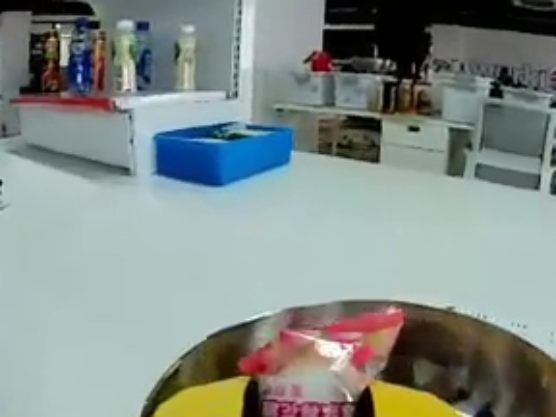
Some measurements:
[request] Can you measure the white table at (70, 282) to the pink-wrapped marshmallow packet at (311, 389)?
[reply] 39.0 cm
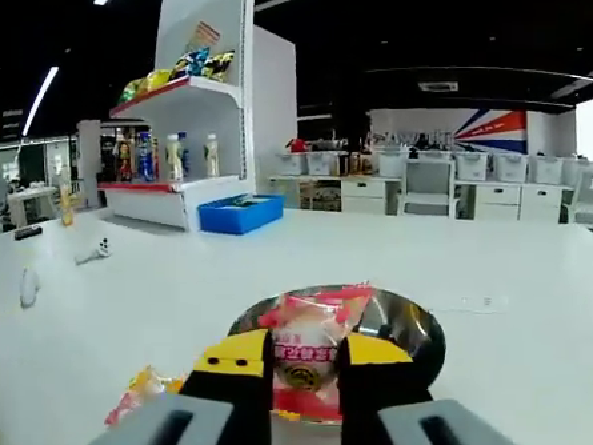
[request] Can you measure the bowl at (423, 328) to pixel (217, 191)?
[reply] 91.9 cm
